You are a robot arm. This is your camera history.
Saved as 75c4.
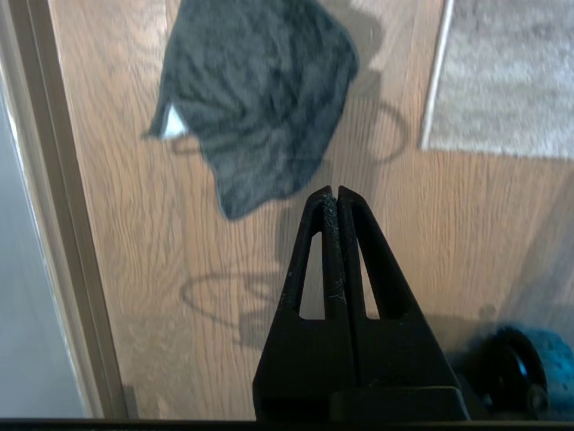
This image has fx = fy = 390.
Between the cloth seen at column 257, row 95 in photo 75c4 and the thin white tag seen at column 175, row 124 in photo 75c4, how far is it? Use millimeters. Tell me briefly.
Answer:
It comes to 96 millimetres.
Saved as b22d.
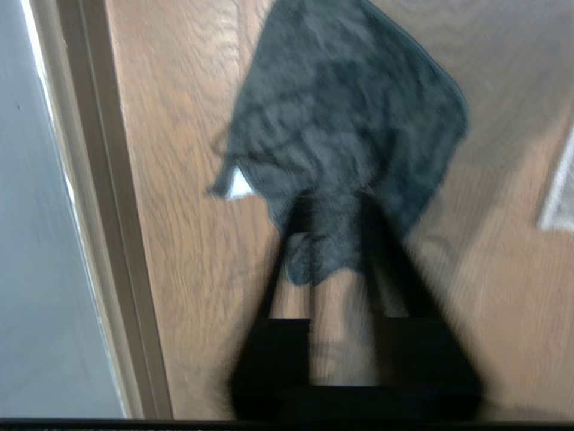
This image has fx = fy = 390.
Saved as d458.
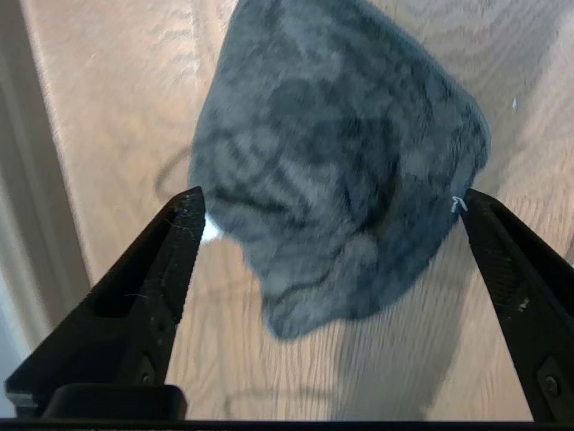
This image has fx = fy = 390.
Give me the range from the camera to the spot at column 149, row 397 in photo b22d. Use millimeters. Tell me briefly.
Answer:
524 millimetres from the camera.
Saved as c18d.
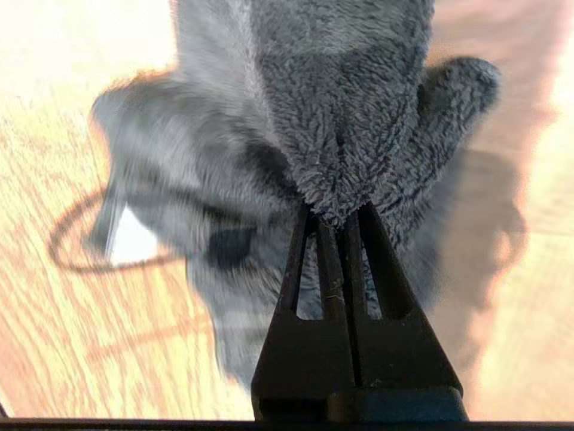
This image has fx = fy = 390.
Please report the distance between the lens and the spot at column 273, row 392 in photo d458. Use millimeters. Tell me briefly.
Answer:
Roughly 406 millimetres.
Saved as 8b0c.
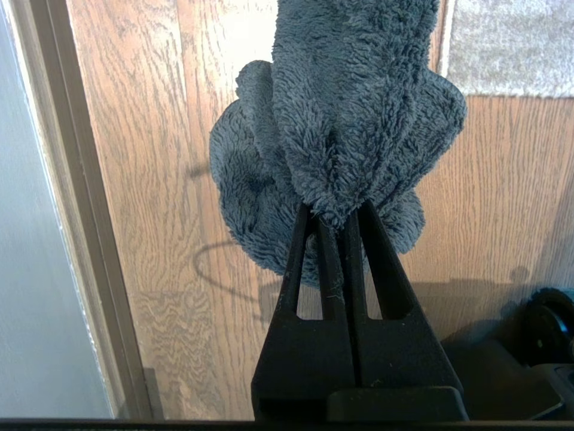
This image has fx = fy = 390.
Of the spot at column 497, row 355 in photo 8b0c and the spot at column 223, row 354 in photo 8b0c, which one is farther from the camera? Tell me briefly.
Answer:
It's the spot at column 223, row 354 in photo 8b0c.
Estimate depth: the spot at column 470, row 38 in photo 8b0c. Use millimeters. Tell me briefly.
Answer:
410 millimetres.
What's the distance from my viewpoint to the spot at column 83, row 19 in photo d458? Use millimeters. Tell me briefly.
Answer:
260 millimetres or so.
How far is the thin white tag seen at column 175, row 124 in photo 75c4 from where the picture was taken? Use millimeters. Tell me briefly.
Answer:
Maybe 434 millimetres.
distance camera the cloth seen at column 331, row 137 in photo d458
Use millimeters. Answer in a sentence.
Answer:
The cloth seen at column 331, row 137 in photo d458 sits about 270 millimetres away.
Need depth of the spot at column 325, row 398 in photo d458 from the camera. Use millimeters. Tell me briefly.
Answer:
Roughly 399 millimetres from the viewpoint.
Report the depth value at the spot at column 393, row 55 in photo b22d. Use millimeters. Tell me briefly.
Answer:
Roughly 313 millimetres from the viewpoint.
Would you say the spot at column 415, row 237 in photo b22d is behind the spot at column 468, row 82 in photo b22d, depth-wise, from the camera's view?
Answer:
Yes
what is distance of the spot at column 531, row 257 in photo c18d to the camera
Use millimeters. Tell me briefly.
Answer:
Estimated at 194 millimetres.
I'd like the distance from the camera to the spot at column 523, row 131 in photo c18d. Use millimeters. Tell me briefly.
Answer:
Approximately 164 millimetres.
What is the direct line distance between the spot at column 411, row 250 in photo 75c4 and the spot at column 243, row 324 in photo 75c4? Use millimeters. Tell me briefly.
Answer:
Around 266 millimetres, point to point.
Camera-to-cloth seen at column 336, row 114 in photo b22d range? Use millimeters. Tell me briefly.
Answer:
Roughly 342 millimetres from the viewpoint.
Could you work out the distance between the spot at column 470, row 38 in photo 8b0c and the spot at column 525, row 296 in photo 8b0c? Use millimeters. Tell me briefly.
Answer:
Just about 361 millimetres.
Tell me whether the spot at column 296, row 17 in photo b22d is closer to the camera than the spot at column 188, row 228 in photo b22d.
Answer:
Yes
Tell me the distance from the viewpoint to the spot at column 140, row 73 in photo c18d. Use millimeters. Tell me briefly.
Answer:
Around 167 millimetres.
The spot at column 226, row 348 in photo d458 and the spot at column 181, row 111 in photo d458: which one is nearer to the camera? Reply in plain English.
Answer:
The spot at column 181, row 111 in photo d458, it seems.
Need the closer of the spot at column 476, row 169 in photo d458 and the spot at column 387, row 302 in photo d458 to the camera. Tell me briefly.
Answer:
Closer: the spot at column 476, row 169 in photo d458
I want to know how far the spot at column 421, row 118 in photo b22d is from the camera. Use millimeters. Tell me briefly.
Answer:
326 millimetres from the camera.
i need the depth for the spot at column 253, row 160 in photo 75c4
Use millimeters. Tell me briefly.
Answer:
458 millimetres from the camera.
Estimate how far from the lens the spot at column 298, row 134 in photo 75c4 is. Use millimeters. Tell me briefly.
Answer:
It's 442 millimetres away.
